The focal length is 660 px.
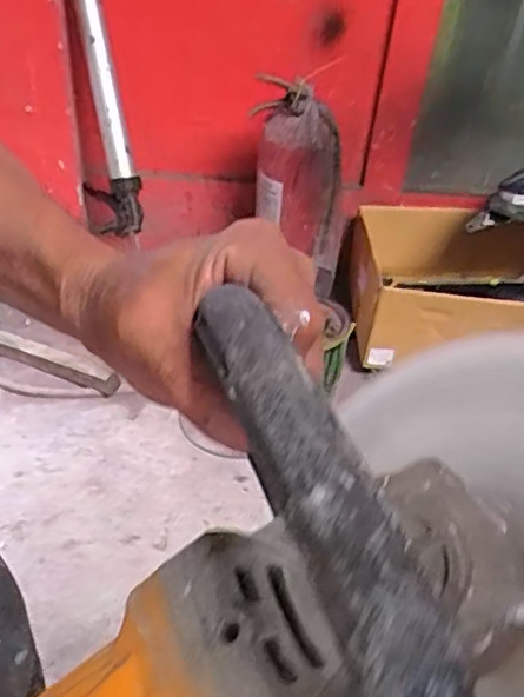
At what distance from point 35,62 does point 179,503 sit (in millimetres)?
819

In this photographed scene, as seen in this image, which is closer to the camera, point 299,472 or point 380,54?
point 299,472

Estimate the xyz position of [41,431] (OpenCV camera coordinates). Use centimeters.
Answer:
(-43.3, 16.9, 130.4)

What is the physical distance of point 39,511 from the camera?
3.818 ft

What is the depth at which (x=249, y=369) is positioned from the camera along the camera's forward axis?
0.568 ft

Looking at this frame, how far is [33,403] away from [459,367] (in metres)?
1.198

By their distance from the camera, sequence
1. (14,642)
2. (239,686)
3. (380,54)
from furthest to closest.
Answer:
(380,54)
(14,642)
(239,686)

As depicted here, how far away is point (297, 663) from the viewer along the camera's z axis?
186 mm

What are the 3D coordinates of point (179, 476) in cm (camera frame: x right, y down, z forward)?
(-15.6, 24.5, 123.1)

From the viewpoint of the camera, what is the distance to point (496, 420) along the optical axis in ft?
0.968

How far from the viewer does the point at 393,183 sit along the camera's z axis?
1.578 metres

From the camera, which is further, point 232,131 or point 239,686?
point 232,131

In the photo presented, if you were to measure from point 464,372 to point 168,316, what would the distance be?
155 millimetres

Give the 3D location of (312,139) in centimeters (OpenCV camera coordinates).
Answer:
(10.0, -39.3, 137.4)

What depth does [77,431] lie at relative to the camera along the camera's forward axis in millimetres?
1305

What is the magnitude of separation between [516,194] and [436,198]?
0.675 feet

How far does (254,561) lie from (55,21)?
1.264 metres

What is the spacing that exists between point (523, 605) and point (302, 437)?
3.80 inches

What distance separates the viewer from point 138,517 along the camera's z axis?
1165 millimetres

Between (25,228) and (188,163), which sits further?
(188,163)

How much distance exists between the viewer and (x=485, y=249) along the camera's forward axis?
1482 millimetres

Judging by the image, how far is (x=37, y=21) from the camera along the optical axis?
125.6 cm

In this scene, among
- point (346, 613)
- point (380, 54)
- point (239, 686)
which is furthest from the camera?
point (380, 54)
